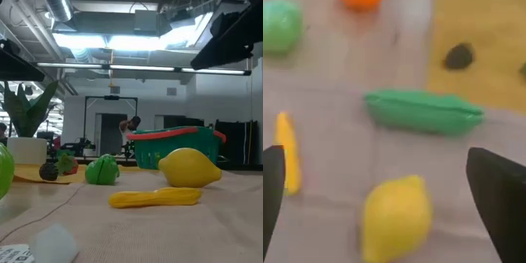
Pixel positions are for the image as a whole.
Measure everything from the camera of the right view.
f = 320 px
Q1. From this vantage point, how far off is the lemon at (397, 218)? Answer in a sentence.
A1. The depth is 190 millimeters.

Q2. Could a parallel gripper set to 20 millimeters close around the lemon at (397, 218)? (yes/no)
A2. No

